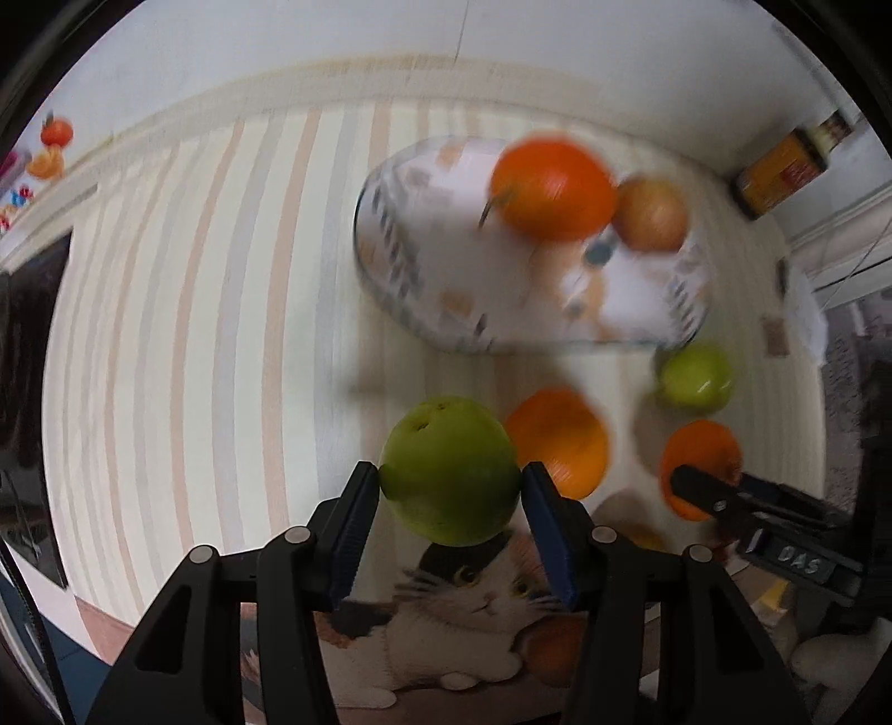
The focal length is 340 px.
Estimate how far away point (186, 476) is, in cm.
16.8
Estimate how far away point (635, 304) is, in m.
0.22
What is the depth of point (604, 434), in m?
0.16
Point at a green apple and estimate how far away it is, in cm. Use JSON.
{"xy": [450, 474], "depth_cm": 10.1}
